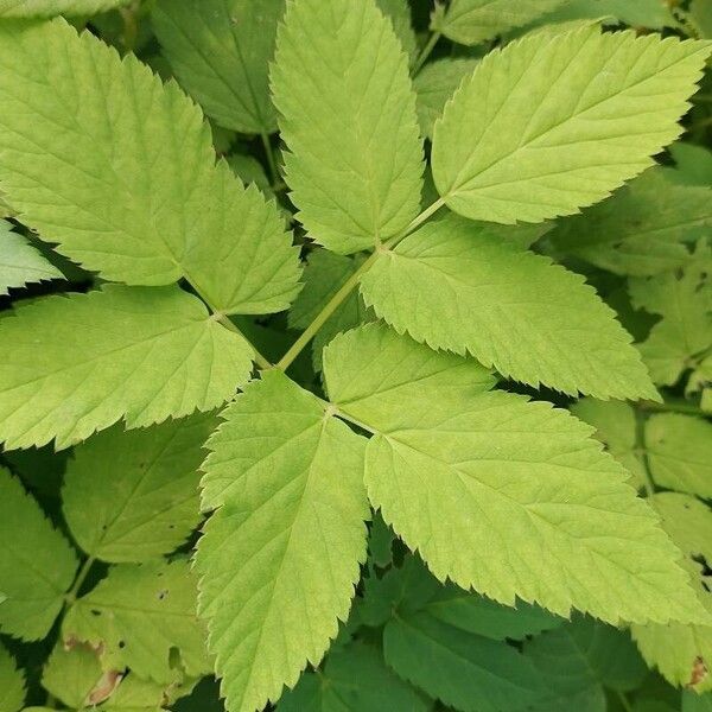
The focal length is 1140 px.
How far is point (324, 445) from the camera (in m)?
0.215
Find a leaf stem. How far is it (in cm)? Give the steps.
Location: (351, 287)
Opposite edges: (275, 367), (438, 198)
Size in pixels = sqrt((438 - 275)^2 + (367 - 198)^2) = 235 px
Actual size: about 4.7 cm
Depth = focal length * actual size / size in pixels = 1140 * 4.7 / 235 = 22.8 cm
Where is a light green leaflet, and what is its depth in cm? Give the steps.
Location: (502, 489)
Opposite edges: (324, 361), (701, 617)
Size in pixels = sqrt((701 - 324)^2 + (617 - 361)^2) = 456 px
Actual size: about 8.4 cm
Depth = focal length * actual size / size in pixels = 1140 * 8.4 / 456 = 21.0 cm
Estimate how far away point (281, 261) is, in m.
0.224
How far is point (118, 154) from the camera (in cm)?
20.7
